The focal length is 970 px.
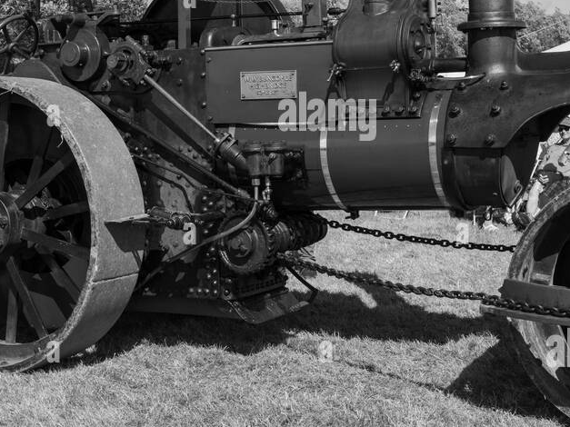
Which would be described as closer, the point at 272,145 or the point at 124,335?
the point at 272,145

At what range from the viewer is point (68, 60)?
5.18m

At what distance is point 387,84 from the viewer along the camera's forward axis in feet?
14.8

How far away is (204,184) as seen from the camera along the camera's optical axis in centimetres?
511

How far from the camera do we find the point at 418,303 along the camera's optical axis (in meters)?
6.59

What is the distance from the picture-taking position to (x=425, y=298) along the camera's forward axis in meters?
6.65

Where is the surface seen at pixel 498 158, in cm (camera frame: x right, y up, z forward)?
(97, 25, 433)

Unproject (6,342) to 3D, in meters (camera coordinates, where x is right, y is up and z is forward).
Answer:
(-1.48, -0.68, 5.25)

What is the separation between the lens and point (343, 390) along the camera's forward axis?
487 centimetres

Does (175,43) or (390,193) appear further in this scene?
(175,43)

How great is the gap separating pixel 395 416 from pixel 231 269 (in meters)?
1.17

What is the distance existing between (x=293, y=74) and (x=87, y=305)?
152cm

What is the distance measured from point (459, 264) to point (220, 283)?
3.25m

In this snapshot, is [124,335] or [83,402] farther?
[124,335]

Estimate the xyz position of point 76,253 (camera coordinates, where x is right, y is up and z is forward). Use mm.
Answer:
(-1090, -209, 5139)

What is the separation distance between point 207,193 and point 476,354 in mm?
1740

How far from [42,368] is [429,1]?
8.97 feet

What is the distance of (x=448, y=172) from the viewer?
4463 mm

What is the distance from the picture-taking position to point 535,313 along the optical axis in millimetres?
3988

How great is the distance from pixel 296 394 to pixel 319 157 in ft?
3.84

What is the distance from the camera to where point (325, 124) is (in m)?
4.72
